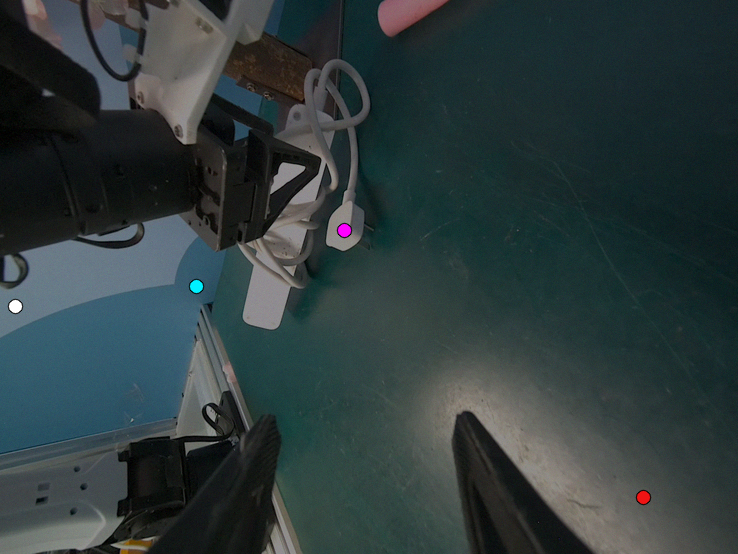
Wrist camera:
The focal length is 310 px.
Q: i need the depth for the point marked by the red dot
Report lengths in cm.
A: 14.4
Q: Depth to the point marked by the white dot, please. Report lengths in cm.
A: 46.8
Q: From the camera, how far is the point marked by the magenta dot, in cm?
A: 25.5
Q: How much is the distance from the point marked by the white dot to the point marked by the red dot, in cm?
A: 74.3
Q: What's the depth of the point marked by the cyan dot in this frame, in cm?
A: 60.8
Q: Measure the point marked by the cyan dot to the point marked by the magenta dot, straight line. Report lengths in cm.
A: 48.2
